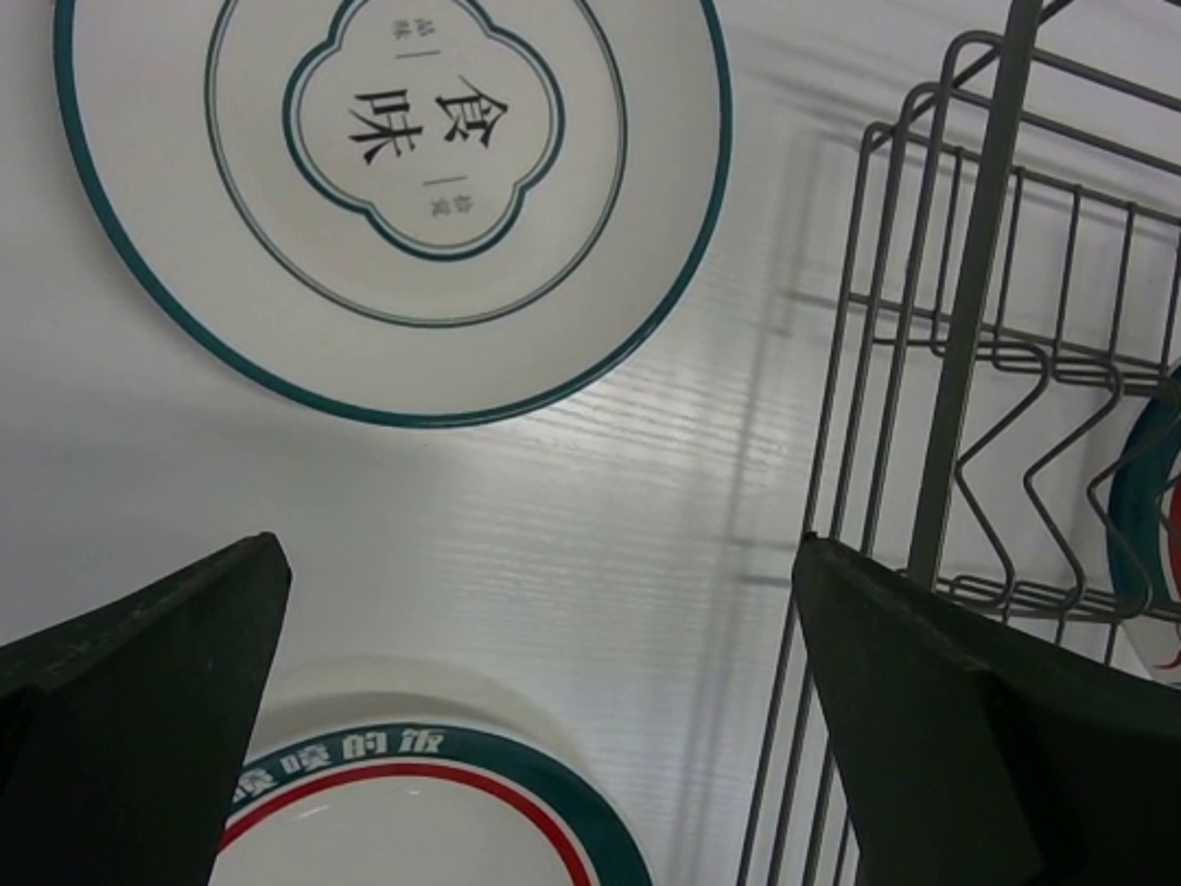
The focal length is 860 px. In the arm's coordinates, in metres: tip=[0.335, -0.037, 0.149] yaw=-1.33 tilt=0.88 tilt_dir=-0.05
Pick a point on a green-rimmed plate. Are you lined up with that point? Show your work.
Green-rimmed plate: at (407, 158)
Where the gripper would land if lowered straight down: (414, 488)
Offset right in the image ≈ -0.001 m
Offset up in the image ≈ 0.105 m
Image right, in the arm's axes = (cos(yaw), sin(yaw)) = (cos(-1.33), sin(-1.33)) = (0.238, -0.971)
Image up, in the arm's axes = (-sin(yaw), cos(yaw)) = (0.971, 0.238)
Move = offset right × image right + offset up × image up = -0.001 × (0.238, -0.971) + 0.105 × (0.971, 0.238) = (0.102, 0.026) m
Goal = tip + move = (0.335, -0.037) + (0.102, 0.026) = (0.437, -0.011) m
Distance to move = √(0.102² + 0.026²) = 0.105 m
Lined up (within 0.02 m)? 0.105 ≥ 0.02, so no
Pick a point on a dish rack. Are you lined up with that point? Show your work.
Dish rack: at (1026, 296)
Where the gripper would land if lowered straight down: (414, 488)
Offset right in the image ≈ 0.254 m
Offset up in the image ≈ 0.070 m
Image right, in the arm's axes = (cos(yaw), sin(yaw)) = (cos(-1.33), sin(-1.33)) = (0.238, -0.971)
Image up, in the arm's axes = (-sin(yaw), cos(yaw)) = (0.971, 0.238)
Move = offset right × image right + offset up × image up = 0.254 × (0.238, -0.971) + 0.070 × (0.971, 0.238) = (0.128, -0.230) m
Goal = tip + move = (0.335, -0.037) + (0.128, -0.230) = (0.463, -0.267) m
Distance to move = √(0.128² + (-0.230)²) = 0.263 m
Lined up (within 0.02 m)? 0.263 ≥ 0.02, so no
